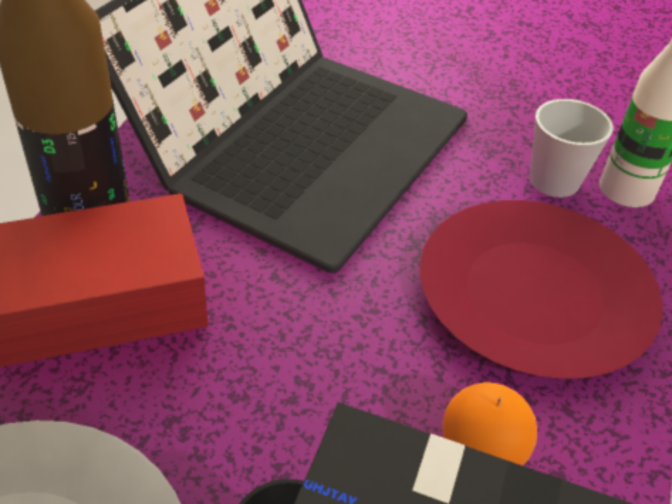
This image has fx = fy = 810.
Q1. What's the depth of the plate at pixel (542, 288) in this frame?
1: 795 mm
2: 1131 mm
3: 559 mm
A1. 1

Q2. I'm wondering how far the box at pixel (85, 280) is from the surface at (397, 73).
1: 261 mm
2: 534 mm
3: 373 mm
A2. 2

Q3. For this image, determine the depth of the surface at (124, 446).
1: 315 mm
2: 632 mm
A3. 2

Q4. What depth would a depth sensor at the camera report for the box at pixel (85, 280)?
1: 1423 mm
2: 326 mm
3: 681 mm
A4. 3

